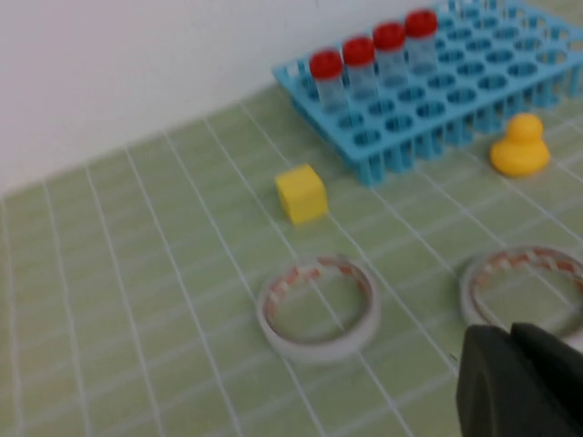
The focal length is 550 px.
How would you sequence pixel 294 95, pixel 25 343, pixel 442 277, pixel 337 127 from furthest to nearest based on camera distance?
pixel 294 95 → pixel 337 127 → pixel 25 343 → pixel 442 277

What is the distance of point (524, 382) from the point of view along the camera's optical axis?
8.8 cm

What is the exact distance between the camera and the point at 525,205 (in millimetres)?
492

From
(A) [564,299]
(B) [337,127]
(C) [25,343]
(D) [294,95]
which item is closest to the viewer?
(A) [564,299]

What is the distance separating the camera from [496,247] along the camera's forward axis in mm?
465

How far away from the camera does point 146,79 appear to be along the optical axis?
673 millimetres

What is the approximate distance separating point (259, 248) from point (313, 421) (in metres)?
0.185

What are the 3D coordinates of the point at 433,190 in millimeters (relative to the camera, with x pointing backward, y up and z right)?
(-531, 33, 134)

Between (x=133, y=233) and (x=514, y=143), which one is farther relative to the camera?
(x=133, y=233)

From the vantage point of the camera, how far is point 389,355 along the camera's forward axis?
41.1 cm

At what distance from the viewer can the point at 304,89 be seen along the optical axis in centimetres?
62.5

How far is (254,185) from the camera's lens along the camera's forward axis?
1.966 feet

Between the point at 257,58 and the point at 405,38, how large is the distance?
8.77 inches

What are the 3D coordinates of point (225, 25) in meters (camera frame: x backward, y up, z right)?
(-0.669, 0.239, -0.082)

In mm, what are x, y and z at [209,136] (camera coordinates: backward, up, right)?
(-691, 111, -104)

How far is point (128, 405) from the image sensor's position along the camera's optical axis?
42.6 cm

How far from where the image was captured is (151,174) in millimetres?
657

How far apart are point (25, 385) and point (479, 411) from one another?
1.488 ft

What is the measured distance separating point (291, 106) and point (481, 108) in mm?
241

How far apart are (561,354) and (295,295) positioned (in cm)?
37.7

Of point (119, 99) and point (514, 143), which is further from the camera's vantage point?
point (119, 99)

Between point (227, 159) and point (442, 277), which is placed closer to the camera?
point (442, 277)

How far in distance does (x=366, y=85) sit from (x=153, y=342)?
32.8 centimetres
